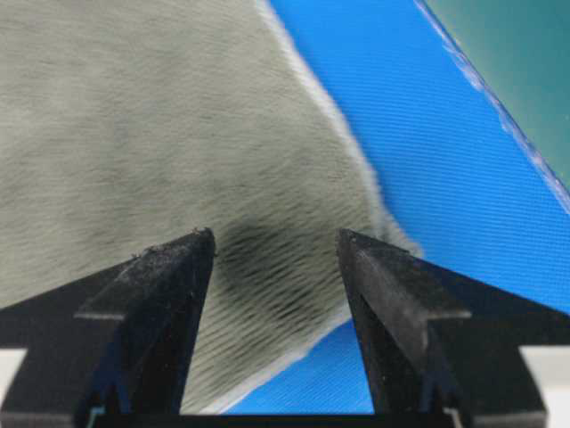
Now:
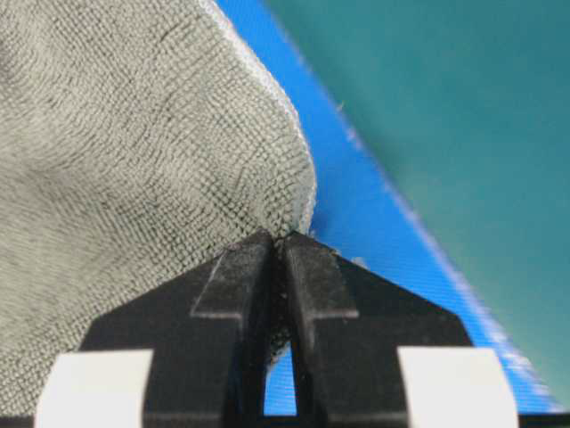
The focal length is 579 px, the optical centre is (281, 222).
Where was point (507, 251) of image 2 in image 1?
out of view
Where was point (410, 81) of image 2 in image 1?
out of view
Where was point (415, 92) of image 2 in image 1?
out of view
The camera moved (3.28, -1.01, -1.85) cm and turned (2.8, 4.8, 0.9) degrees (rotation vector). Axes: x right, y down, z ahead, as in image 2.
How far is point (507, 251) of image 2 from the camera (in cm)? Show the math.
In image 1: out of view, so can't triangulate
Depth ≈ 21.5 cm
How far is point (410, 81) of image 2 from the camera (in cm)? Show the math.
In image 1: out of view, so can't triangulate
Depth ≈ 21.9 cm
